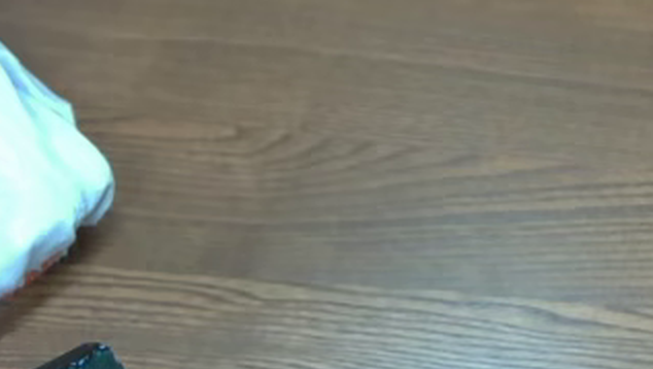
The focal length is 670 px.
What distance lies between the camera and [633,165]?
509 mm

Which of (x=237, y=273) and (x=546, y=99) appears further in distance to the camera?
(x=546, y=99)

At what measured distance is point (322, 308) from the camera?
0.439 meters

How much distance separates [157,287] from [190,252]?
0.098 feet

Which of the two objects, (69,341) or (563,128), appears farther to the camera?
(563,128)

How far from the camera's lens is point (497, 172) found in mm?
502

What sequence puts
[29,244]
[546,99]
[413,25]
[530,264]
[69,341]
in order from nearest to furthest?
1. [29,244]
2. [69,341]
3. [530,264]
4. [546,99]
5. [413,25]

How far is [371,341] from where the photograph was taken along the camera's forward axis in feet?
1.401

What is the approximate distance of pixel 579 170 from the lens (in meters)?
0.506

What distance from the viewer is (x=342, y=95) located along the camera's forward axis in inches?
21.23

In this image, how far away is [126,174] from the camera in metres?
0.493

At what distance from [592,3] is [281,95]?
324 millimetres

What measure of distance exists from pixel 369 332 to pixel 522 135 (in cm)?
20.7

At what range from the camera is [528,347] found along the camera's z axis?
425 millimetres

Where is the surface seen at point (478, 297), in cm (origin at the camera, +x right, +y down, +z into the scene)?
(10.2, 7.6, 44.4)

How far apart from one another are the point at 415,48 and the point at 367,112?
3.36 inches

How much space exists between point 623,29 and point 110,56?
0.454m

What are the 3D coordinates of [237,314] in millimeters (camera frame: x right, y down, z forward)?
(-53, 80, 436)

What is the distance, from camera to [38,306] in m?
0.437

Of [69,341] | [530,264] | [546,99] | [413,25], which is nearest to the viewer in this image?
[69,341]

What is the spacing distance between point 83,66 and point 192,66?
0.261 ft

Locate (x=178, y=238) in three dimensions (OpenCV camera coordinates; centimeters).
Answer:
(-9.4, 3.4, 46.5)
